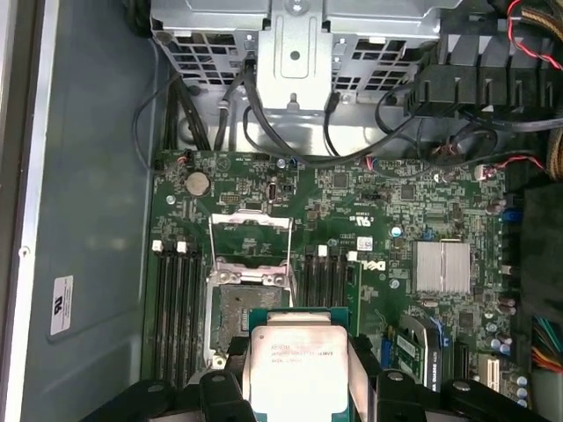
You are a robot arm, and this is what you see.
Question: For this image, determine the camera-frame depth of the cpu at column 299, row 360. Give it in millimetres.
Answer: In camera coordinates, the cpu at column 299, row 360 has a depth of 152 mm.

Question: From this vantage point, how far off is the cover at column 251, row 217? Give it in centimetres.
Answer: Along the camera's viewing axis, the cover at column 251, row 217 is 29.3 cm out.

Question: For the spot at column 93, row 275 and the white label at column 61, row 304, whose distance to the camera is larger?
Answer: Measured from the camera, the farther of the spot at column 93, row 275 and the white label at column 61, row 304 is the spot at column 93, row 275.

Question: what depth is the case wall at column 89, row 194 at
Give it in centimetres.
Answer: The distance between the lens and the case wall at column 89, row 194 is 21.0 cm.

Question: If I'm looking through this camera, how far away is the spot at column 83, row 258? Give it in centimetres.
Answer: In this image, the depth of the spot at column 83, row 258 is roughly 20.7 cm.

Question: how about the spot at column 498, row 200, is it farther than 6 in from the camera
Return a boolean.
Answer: true

